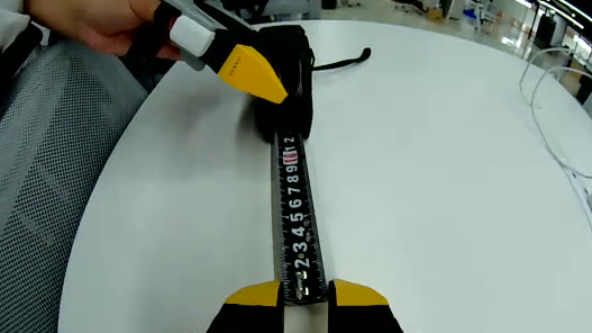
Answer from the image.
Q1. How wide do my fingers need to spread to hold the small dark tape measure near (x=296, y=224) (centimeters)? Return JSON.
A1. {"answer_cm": 2.3}

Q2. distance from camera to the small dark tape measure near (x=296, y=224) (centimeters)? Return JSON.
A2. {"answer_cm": 13.0}

